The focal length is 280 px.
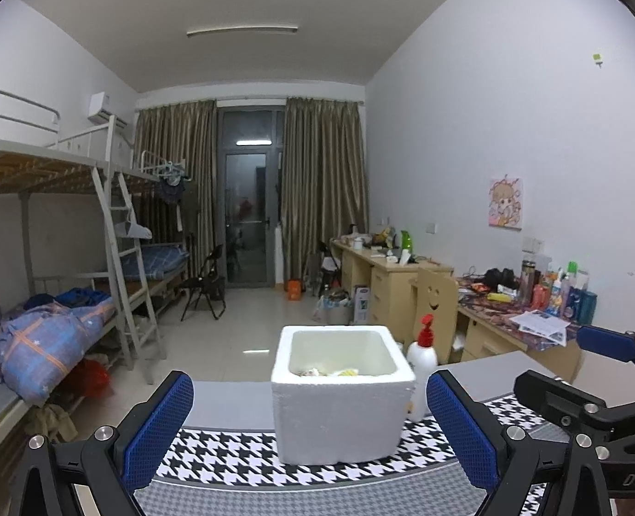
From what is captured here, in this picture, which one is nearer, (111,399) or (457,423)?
(457,423)

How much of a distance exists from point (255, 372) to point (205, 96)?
11.941 ft

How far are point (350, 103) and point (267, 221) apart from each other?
6.905 ft

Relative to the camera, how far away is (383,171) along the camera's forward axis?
3324 millimetres

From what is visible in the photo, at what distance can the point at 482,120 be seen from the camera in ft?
4.981

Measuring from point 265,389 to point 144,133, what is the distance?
413.5cm

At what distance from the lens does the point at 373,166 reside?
141.48 inches

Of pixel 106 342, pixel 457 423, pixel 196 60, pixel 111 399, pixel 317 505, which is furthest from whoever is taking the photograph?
pixel 196 60

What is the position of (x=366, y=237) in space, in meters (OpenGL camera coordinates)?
(0.547, 0.235, -3.140)

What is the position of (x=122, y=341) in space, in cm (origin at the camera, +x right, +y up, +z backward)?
(-138.1, -55.4, -159.0)

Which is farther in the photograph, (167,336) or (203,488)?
(167,336)

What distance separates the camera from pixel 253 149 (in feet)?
12.192

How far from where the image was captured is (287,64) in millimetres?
3062

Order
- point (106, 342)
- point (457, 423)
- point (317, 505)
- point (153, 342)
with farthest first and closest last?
point (153, 342) → point (106, 342) → point (317, 505) → point (457, 423)

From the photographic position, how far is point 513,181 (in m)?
1.330

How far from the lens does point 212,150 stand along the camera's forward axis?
344.5cm

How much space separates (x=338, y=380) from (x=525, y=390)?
0.774ft

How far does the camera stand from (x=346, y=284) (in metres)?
3.020

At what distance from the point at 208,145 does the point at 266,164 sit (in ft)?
2.797

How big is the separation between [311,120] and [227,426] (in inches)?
152.87

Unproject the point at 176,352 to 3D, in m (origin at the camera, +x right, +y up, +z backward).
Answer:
(-1.151, -0.743, -2.003)

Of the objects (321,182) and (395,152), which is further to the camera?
(321,182)

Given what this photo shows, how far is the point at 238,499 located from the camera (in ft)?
0.834
